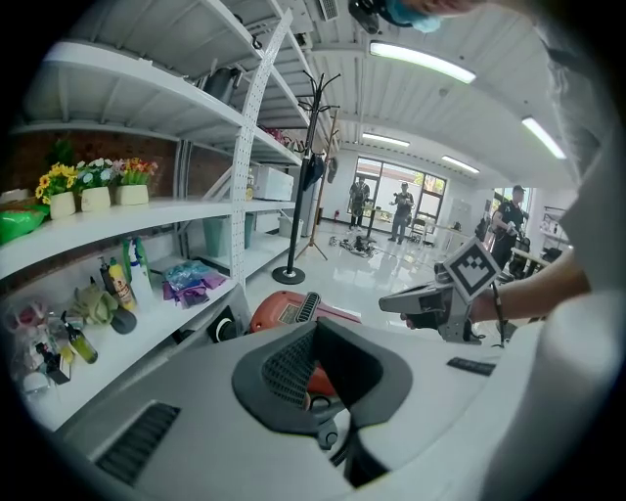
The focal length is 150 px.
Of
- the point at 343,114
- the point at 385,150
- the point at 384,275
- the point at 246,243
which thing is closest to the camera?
the point at 246,243

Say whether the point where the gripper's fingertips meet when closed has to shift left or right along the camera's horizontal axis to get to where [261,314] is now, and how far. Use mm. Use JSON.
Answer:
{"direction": "left", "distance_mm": 124}

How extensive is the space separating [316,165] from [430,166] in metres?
5.642

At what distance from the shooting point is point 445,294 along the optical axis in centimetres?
17.1

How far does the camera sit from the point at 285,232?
5.711 feet

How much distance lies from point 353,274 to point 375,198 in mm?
4270

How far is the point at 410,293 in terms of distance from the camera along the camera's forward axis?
21.3cm

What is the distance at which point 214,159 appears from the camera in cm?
101.7

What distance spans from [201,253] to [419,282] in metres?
2.287

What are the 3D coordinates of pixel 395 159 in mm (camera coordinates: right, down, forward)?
(2776, -3153, 4273)

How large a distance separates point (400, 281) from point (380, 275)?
0.241 m

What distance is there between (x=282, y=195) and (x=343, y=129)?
151.02 inches

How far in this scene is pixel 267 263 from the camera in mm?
1447

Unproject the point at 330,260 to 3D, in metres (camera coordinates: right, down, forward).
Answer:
(0.180, 0.136, 1.802)

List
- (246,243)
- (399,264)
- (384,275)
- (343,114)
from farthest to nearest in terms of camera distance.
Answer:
1. (343,114)
2. (399,264)
3. (384,275)
4. (246,243)

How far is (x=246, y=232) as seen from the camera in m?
1.146

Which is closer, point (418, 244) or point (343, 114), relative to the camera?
point (343, 114)

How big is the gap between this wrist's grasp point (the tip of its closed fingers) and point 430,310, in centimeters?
19.2

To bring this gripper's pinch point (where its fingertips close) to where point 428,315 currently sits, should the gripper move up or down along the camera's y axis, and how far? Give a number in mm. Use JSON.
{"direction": "down", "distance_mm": 61}

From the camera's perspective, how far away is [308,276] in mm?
1349

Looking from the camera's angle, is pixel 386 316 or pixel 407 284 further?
pixel 407 284

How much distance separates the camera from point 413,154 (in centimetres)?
395.9

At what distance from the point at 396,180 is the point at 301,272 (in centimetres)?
510.9

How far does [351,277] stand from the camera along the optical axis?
4.839 feet

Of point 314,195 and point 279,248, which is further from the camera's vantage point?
point 314,195

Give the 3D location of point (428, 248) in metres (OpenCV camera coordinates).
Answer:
(3.709, -0.057, 4.137)

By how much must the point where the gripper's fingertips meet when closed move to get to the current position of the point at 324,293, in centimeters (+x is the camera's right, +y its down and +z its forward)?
(6.2, 29.3, 103.9)
